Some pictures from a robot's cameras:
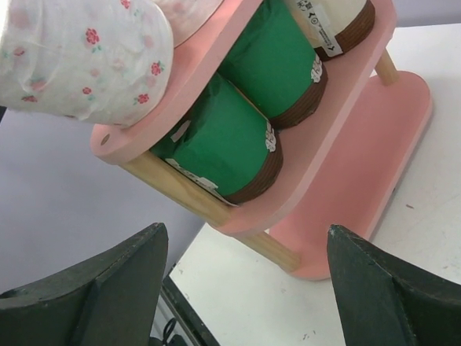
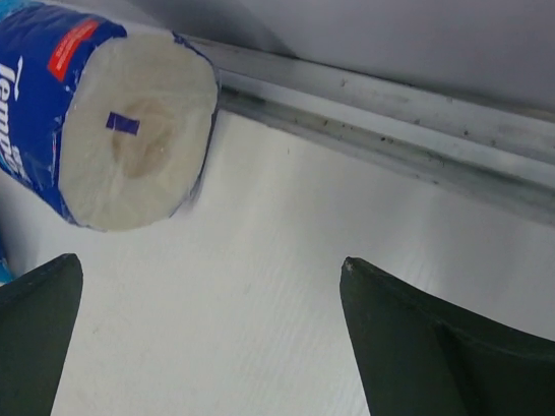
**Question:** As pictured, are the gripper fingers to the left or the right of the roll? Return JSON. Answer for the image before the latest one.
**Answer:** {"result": "right"}

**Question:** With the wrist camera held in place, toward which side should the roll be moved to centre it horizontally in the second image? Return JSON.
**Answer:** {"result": "right"}

